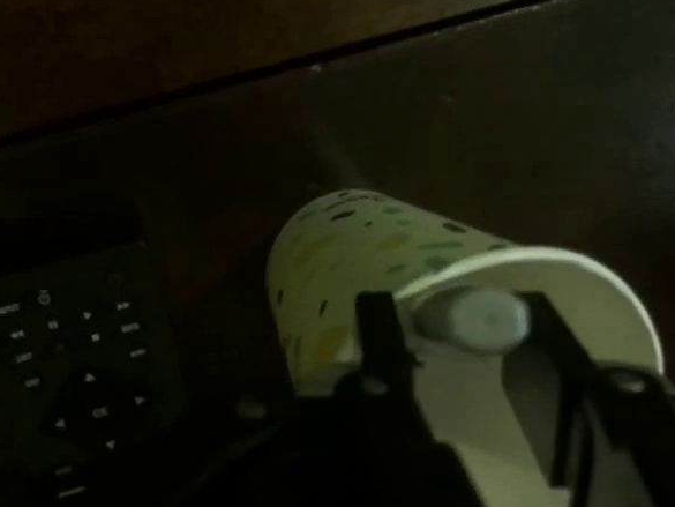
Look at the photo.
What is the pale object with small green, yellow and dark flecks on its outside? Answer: A patterned cup
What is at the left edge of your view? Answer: It is a black panel with white-marked buttons, like a remote control.
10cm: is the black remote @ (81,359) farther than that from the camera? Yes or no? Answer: Yes.
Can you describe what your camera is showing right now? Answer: In dim light, a pale speckled cup lies on its side on a dark surface, with a black button panel to the left and my gripper's dark fingers around a pale, rounded object in front of the cup's opening.
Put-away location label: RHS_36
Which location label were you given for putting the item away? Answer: RHS_36
